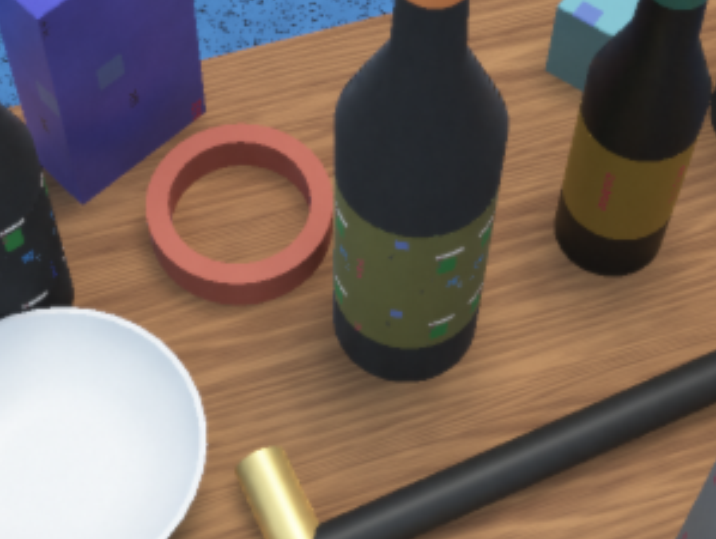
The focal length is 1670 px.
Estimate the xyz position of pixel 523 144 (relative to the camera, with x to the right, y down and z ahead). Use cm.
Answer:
(9.3, -7.0, 93.9)

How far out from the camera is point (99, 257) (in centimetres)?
90.0

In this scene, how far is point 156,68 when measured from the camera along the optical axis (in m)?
0.874

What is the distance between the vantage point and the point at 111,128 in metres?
0.881

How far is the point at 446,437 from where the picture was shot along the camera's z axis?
852mm

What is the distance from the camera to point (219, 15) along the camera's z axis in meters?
2.071

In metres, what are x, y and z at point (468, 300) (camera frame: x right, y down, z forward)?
(0.054, 0.015, 0.812)

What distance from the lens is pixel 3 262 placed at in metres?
0.796

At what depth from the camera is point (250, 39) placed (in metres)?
2.054

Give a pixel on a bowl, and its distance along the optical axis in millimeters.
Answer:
(49, 451), 841 millimeters

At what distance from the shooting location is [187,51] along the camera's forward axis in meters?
0.886

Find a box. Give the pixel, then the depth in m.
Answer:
(101,34), 0.816 m
